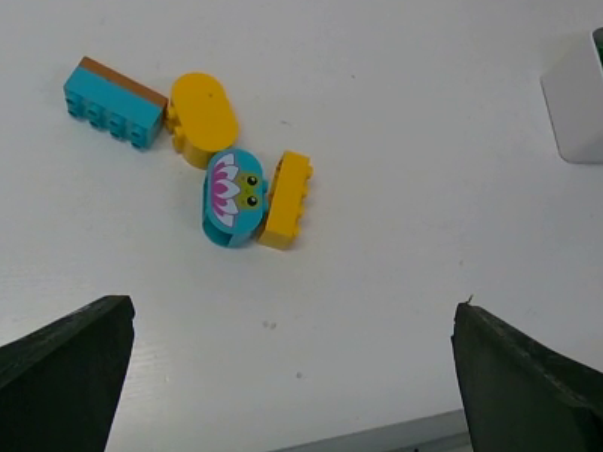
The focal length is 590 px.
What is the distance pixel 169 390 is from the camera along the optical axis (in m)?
0.382

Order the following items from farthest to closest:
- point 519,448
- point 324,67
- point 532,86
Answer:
point 532,86
point 324,67
point 519,448

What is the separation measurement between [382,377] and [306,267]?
0.316 ft

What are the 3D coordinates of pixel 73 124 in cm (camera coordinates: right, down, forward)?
(-16.1, -7.2, 42.2)

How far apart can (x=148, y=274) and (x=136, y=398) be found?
0.082 meters

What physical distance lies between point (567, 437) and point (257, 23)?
0.461 m

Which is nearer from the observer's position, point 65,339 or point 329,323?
point 65,339

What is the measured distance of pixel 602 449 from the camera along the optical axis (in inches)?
2.82

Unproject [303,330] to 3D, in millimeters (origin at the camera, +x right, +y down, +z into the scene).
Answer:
(2, 74, 418)

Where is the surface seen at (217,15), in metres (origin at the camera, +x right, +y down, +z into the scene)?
(-0.067, -0.169, 0.484)

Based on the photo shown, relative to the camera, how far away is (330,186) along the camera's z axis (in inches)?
18.14

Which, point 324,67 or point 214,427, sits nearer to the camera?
point 214,427

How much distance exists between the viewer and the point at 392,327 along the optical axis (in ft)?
1.434

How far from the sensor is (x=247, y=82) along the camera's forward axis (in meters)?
0.471

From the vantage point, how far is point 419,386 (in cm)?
42.8

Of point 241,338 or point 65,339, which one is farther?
point 241,338

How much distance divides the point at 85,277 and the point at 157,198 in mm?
74

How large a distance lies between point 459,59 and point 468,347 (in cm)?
45.4

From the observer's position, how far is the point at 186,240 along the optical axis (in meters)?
0.417

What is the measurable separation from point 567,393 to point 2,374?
87 mm

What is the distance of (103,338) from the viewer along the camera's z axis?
13.0 centimetres

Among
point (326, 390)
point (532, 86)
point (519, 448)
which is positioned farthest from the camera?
point (532, 86)

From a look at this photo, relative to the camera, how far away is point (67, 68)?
0.435 m
